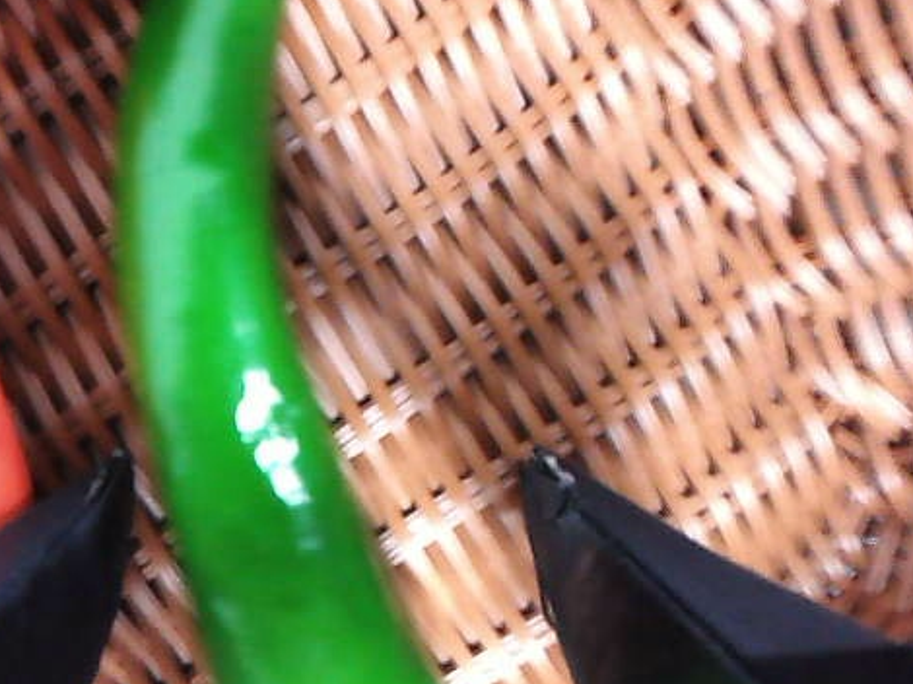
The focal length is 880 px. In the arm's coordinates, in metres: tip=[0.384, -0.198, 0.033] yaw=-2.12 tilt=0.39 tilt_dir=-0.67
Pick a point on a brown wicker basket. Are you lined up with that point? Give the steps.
Brown wicker basket: at (608, 82)
Where the gripper would land: (330, 480)
Error right in the picture ≈ 0.044 m
Error up in the picture ≈ 0.061 m
Picture right, in the arm's axes = (cos(yaw), sin(yaw)) = (cos(-2.12), sin(-2.12)) = (-0.522, -0.853)
Picture up, in the arm's axes = (-sin(yaw), cos(yaw)) = (0.853, -0.522)
Move = error right * picture right + error up * picture up = 0.044 * (-0.522, -0.853) + 0.061 * (0.853, -0.522) = (0.029, -0.069) m
Goal = tip + move = (0.384, -0.198) + (0.029, -0.069) = (0.413, -0.267) m
Length of the move = sqrt(0.029^2 + (-0.069)^2) = 0.075 m
Lined up (within 0.02 m)? 0.075 >= 0.02, so no
